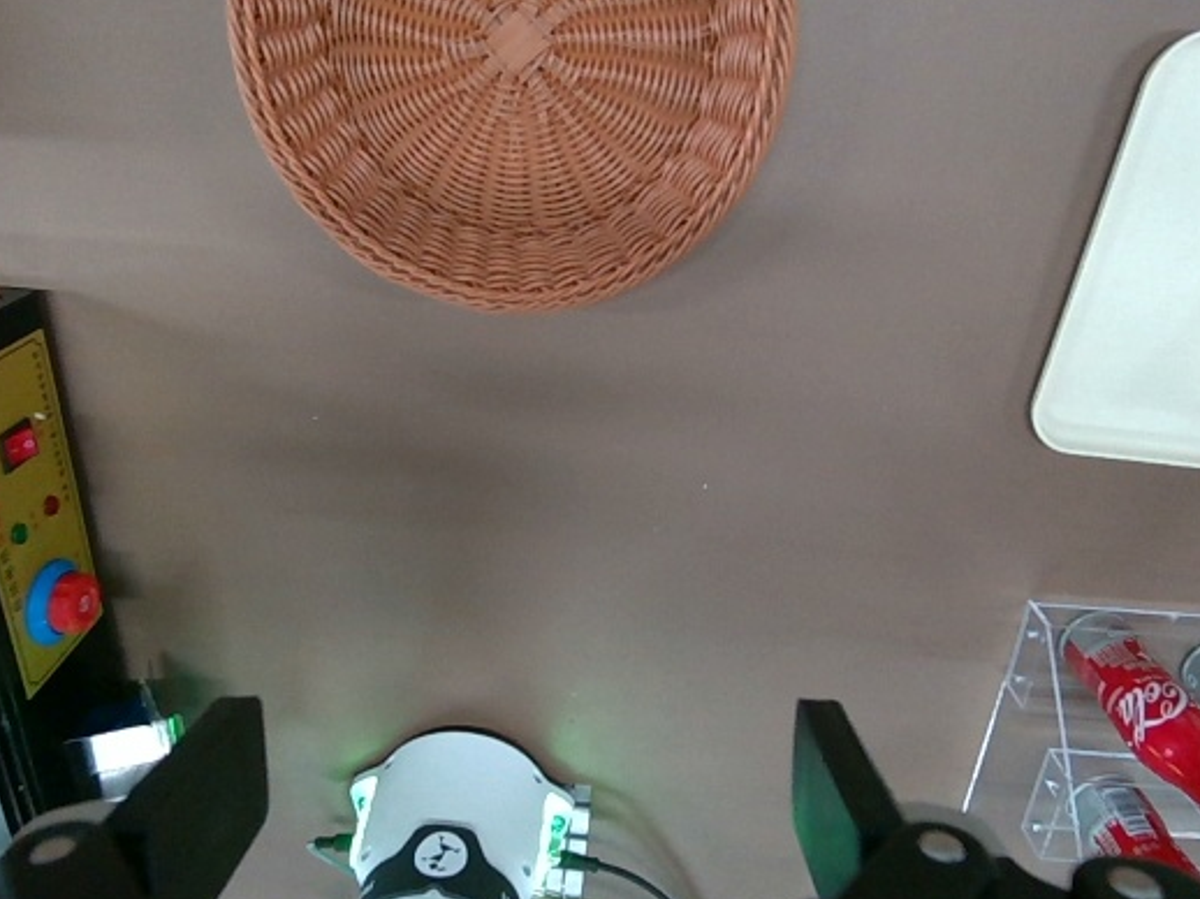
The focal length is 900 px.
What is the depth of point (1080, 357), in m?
0.584
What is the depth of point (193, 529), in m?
0.665
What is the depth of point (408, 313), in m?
0.588
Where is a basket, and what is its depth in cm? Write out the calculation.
Pixel: (513, 63)
Edges: (239, 83), (786, 83)
Size in the image = 786 - 239 = 547 px
Physical size ≈ 28.9 cm
Depth = focal length · physical size / size in the image = 900 · 28.9 / 547 = 47.6 cm
